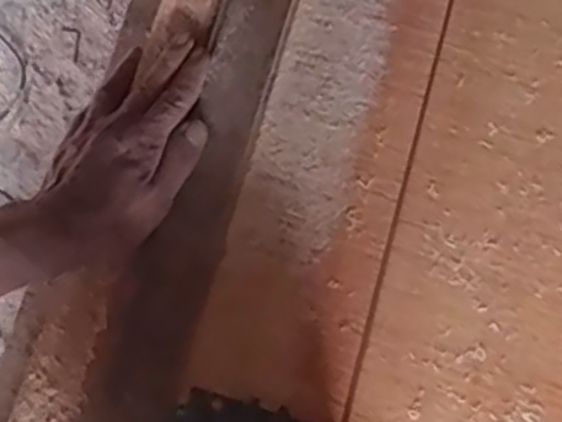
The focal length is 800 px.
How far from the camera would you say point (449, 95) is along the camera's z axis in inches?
23.15

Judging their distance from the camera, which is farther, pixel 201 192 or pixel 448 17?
pixel 448 17

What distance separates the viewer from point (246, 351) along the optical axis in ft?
1.703

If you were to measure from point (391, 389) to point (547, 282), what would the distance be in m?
0.128

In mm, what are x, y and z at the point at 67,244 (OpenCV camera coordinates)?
(-128, 19, 462)

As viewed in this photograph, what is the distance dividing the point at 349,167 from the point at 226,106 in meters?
0.094

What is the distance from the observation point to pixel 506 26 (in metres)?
0.606

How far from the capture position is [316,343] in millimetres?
527

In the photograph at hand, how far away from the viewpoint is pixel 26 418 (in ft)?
1.593

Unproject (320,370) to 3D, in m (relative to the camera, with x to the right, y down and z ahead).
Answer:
(0.021, 0.101, 0.524)

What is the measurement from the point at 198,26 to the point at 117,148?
4.82 inches

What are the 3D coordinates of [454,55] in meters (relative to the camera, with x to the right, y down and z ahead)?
(0.117, -0.110, 0.594)

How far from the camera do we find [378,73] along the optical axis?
1.908 ft

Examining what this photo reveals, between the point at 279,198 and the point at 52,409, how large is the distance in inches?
7.94

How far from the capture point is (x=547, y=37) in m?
0.609

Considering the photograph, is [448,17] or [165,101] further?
[448,17]

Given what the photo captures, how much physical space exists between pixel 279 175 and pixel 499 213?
15.0cm

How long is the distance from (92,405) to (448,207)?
0.270 metres

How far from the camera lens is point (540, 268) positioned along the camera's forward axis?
56.8 centimetres

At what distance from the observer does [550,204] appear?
579 millimetres
